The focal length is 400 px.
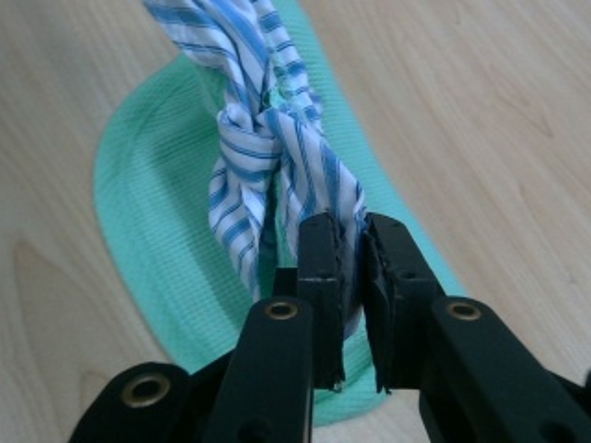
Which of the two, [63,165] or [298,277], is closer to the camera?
[298,277]

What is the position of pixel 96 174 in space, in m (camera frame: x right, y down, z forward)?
(-0.083, -0.020, 0.172)

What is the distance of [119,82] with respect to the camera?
0.638 feet

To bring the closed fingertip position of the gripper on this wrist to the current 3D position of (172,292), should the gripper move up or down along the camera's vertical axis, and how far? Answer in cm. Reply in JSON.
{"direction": "down", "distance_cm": 2.1}

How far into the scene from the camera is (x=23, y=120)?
177mm

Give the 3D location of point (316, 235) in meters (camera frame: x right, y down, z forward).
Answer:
(0.005, 0.003, 0.085)

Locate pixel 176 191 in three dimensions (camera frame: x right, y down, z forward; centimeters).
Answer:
(-5.0, -1.3, 17.3)

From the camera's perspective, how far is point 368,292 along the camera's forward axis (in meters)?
0.09

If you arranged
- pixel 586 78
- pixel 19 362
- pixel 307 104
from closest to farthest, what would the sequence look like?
pixel 307 104
pixel 19 362
pixel 586 78

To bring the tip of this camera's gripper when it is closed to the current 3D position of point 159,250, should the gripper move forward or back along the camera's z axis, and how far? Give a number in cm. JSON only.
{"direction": "forward", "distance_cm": 5.2}

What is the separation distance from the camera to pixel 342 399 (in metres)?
0.15

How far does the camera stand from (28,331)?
14.6 centimetres

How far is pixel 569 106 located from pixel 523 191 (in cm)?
9.0

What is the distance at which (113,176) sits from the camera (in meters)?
0.17

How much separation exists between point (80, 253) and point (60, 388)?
0.160 feet

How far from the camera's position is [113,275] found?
6.26 inches

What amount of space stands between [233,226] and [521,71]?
10.00 inches

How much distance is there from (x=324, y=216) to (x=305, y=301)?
0.03 metres

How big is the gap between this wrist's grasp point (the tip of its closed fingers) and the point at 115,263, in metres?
0.10

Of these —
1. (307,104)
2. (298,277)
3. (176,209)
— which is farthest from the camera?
(176,209)

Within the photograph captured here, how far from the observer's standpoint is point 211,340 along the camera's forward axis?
0.499 feet

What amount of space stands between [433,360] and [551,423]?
0.02 meters

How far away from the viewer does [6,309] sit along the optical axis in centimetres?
14.7

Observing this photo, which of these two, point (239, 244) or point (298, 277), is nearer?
point (298, 277)

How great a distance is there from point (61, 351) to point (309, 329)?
122 millimetres

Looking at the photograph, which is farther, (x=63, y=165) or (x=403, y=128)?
(x=403, y=128)

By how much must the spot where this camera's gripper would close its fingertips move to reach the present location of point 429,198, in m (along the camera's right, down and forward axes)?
(0.055, -0.018, 0.093)
